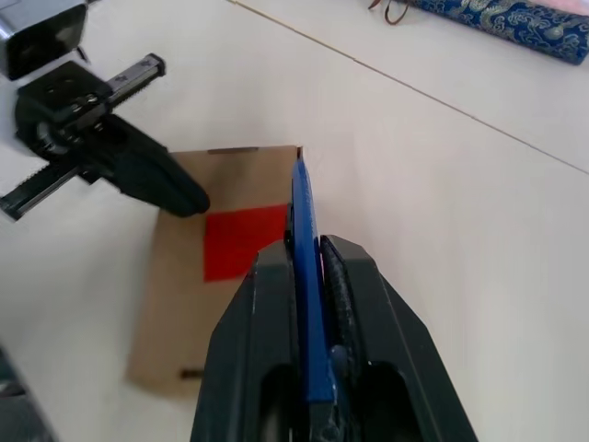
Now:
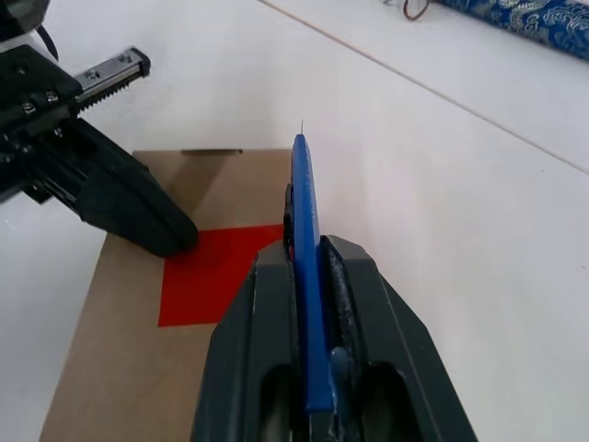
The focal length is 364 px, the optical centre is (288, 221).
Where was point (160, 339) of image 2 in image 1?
[205, 292]
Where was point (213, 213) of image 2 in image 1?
[237, 195]
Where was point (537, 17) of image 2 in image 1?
[502, 18]
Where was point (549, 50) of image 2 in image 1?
[515, 46]
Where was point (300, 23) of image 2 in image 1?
[294, 32]
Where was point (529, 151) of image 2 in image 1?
[498, 135]
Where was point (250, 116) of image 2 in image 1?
[256, 117]
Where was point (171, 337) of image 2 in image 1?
[214, 290]
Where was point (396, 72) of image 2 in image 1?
[381, 72]
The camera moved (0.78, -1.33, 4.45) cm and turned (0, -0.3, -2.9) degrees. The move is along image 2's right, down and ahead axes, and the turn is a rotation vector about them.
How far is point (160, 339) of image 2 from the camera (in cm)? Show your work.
Same point in image 1: (205, 292)
Lens distortion: small
Corrected for the turn = (205, 292) rotated by (0, 0.3, 2.9) degrees = (204, 288)
Disparity in y = 288 - 339 = -51 px
Pixels from centre = 288 - 221 = 67 px
Depth = (focal length × move down - pixels from centre × move ahead) / disparity = (364 × (-1.33) - 67 × 4.45) / (-51) = (-484.12 - 298.15) / (-51) = -782.27 / (-51) = 15.3 cm
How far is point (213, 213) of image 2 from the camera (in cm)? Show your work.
Same point in image 1: (237, 195)
Lens distortion: small
Corrected for the turn = (237, 195) rotated by (0, 0.3, 2.9) degrees = (240, 193)
Disparity in x = 240 - 213 = 27 px
Pixels from centre = 240 - 288 = -48 px
Depth = (focal length × move right - pixels from centre × move ahead) / disparity = (364 × 0.78 - (-48) × 4.45) / 27 = (283.92 - (-213.6)) / 27 = 497.52 / 27 = 18.4 cm
